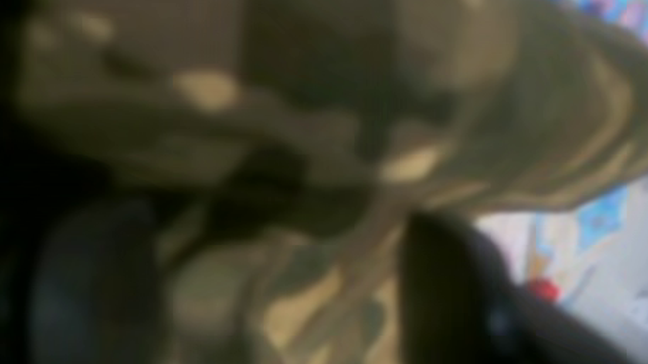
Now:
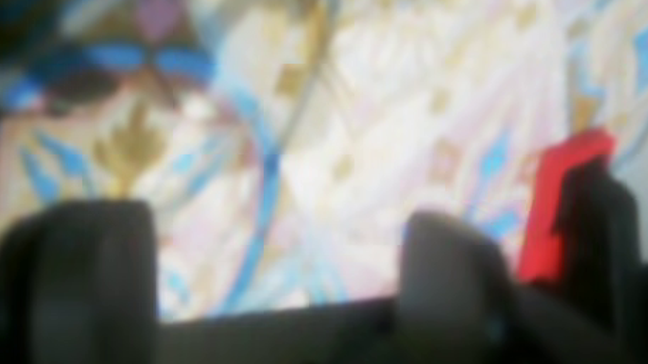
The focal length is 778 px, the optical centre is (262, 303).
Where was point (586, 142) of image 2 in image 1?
[537, 287]
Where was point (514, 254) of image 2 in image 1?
out of view
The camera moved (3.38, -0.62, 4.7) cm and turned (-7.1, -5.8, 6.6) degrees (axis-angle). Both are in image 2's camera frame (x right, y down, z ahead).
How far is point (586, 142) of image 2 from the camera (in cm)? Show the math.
In image 1: (537, 287)
Lens distortion: small
With the camera's turn undone = (537, 287) rotated by (7.1, 5.8, -6.6) degrees = (624, 149)
Disparity in x = 624 − 586 = 38 px
Pixels from centre = 624 − 262 = 362 px
Depth = (focal length × move right − pixels from centre × move ahead) / disparity = (778 × 3.38 − 362 × 4.7) / 38 = (2629.64 − 1701.4) / 38 = 928.24 / 38 = 24.4 cm
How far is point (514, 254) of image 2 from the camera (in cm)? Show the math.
In image 1: out of view, so can't triangulate
Depth by eye ≈ 26.7 cm
